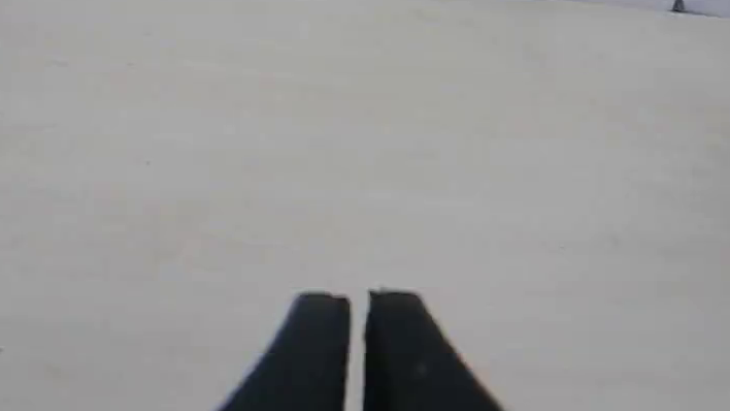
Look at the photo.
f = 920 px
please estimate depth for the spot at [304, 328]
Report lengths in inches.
4.1 in
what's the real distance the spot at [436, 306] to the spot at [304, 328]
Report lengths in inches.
11.9 in
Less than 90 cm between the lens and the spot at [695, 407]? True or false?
true
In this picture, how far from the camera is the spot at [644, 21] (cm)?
73.5 cm
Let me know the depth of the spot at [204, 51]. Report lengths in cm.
56.0 cm
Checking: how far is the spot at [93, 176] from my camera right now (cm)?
43.6 cm
